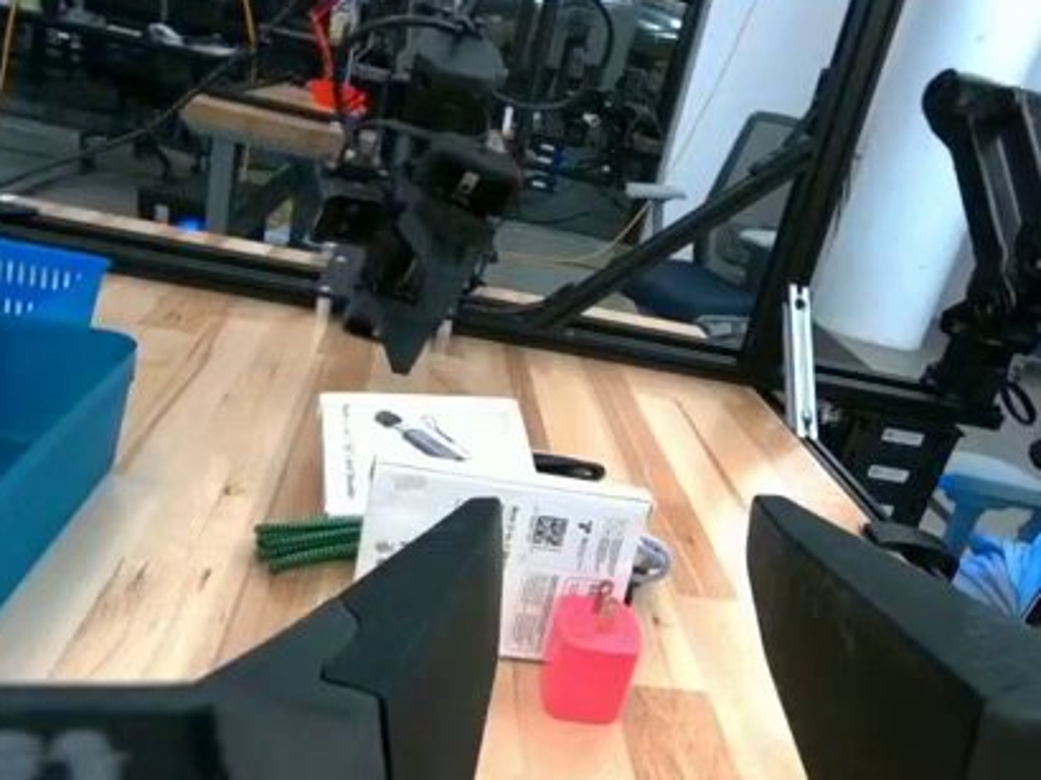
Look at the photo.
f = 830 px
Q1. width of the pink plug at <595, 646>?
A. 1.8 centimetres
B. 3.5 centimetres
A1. B.

